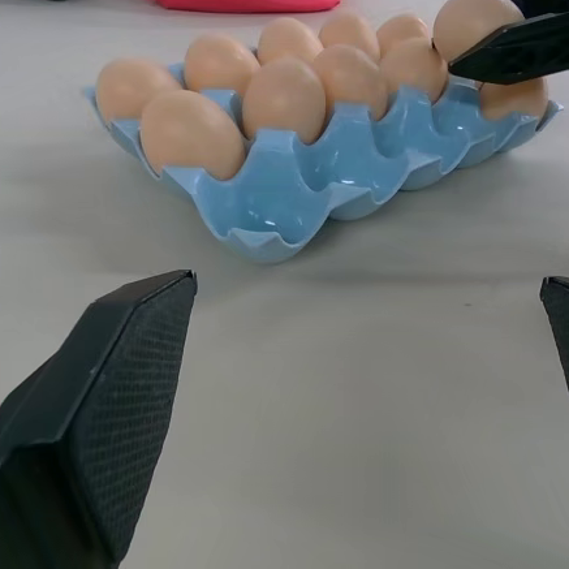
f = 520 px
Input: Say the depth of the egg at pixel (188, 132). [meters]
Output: Approximately 0.197m.
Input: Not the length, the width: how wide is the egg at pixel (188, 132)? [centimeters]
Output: That'd be about 4.0cm.
